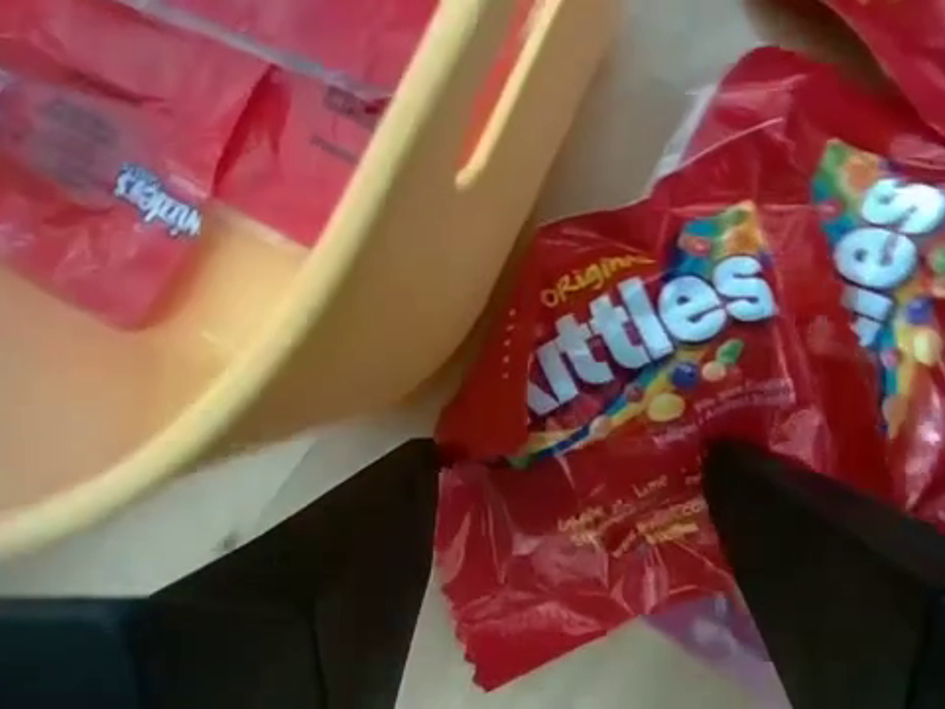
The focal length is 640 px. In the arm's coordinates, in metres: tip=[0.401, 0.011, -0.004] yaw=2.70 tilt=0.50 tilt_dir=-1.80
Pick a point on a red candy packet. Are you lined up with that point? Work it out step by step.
Red candy packet: at (912, 213)
Going straight down, the gripper lands at: (576, 471)
Gap right in the picture ≈ 0.053 m
Gap up in the picture ≈ 0.040 m
Picture right, in the arm's axes = (cos(yaw), sin(yaw)) = (cos(2.70), sin(2.70)) = (-0.904, 0.427)
Picture up, in the arm's axes = (-sin(yaw), cos(yaw)) = (-0.427, -0.904)
Move = gap right × picture right + gap up × picture up = 0.053 × (-0.904, 0.427) + 0.040 × (-0.427, -0.904) = (-0.065, -0.014) m
Goal = tip + move = (0.401, 0.011) + (-0.065, -0.014) = (0.336, -0.003) m
Distance to move = √((-0.065)² + (-0.014)²) = 0.066 m
Lined up (within 0.02 m)? 0.066 ≥ 0.02, so no
